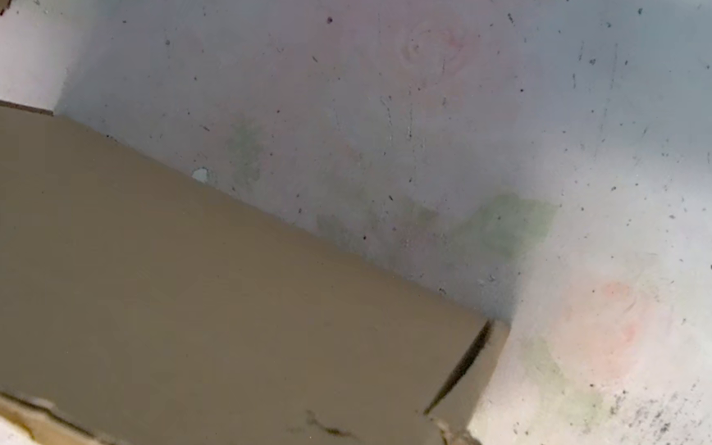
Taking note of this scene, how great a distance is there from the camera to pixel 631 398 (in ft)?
0.797

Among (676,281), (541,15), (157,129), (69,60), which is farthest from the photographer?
(69,60)

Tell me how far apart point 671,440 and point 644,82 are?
155 mm

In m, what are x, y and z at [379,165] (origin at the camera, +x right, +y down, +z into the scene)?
(0.014, -0.026, 0.287)

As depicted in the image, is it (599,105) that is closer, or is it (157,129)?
(599,105)

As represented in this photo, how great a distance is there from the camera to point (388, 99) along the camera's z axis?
28.9cm

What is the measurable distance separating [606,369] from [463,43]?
0.535 feet

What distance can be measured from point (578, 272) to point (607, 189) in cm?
3.9

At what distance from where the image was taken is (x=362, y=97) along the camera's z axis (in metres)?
0.293

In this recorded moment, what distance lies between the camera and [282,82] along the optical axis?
307mm

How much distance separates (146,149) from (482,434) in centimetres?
23.5

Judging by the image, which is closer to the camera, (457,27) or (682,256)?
(682,256)

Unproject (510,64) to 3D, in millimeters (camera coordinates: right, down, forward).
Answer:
(77, -71, 272)

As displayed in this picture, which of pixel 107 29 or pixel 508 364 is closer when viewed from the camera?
pixel 508 364

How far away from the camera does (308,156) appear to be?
0.982ft

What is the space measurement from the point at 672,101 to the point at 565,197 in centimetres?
6.2

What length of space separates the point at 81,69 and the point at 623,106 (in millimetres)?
300

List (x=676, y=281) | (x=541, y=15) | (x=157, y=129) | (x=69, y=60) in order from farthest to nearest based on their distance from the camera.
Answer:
1. (x=69, y=60)
2. (x=157, y=129)
3. (x=541, y=15)
4. (x=676, y=281)

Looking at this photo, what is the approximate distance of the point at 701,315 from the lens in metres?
0.237

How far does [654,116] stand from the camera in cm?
25.0

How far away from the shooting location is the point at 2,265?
0.145m

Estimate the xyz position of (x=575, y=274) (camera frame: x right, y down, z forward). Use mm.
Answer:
(105, 24, 255)

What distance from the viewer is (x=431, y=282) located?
27.5 centimetres
